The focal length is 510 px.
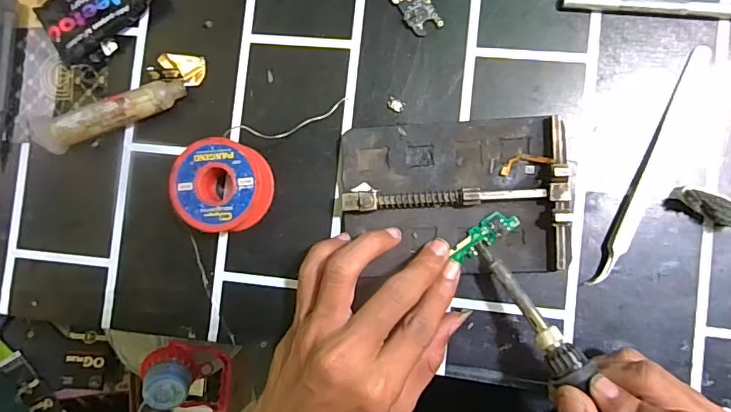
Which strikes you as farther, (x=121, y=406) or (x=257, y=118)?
(x=121, y=406)

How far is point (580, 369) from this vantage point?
9.79 inches

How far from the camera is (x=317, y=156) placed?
31.4cm

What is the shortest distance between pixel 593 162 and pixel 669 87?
0.06 meters

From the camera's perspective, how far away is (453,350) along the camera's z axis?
0.30m

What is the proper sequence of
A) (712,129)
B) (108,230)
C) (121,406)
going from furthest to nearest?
(121,406)
(108,230)
(712,129)

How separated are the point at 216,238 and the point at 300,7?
0.508ft

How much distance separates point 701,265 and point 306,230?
0.23m

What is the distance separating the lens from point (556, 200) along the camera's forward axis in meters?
0.28

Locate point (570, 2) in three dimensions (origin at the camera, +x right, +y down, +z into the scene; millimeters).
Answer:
(120, -119, 297)

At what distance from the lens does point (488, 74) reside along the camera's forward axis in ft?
1.00

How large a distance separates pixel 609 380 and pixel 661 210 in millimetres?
107

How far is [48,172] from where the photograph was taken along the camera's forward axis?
0.33 meters

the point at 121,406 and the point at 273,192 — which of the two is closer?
the point at 273,192

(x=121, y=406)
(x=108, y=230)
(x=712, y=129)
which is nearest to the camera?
(x=712, y=129)

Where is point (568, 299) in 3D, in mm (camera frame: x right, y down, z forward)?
(118, 54, 295)

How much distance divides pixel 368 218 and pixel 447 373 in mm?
102

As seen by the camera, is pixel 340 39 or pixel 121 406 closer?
pixel 340 39

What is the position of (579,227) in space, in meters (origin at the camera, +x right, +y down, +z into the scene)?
(0.125, 0.013, 0.296)

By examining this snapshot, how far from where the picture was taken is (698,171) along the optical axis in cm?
28.7

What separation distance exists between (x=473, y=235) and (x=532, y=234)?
33mm

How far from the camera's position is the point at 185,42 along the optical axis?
32.5 centimetres

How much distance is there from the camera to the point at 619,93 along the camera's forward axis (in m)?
0.30
